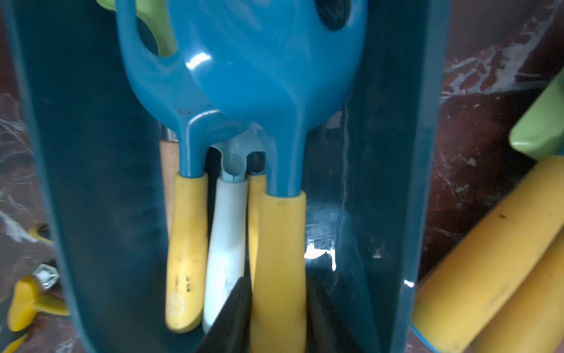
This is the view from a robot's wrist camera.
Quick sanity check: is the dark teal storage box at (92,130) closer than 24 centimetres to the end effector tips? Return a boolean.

True

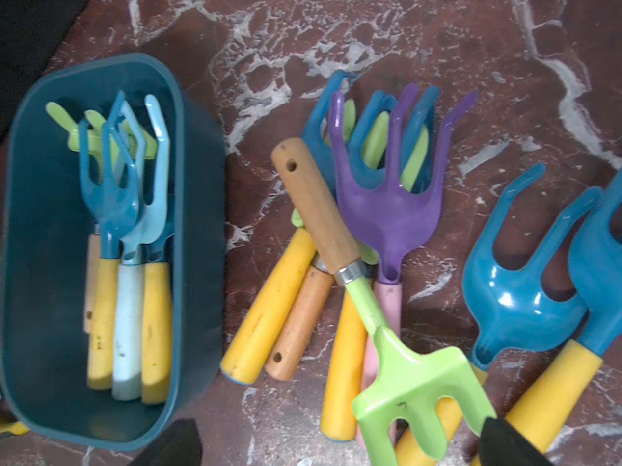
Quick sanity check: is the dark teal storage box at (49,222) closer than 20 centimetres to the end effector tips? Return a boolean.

False

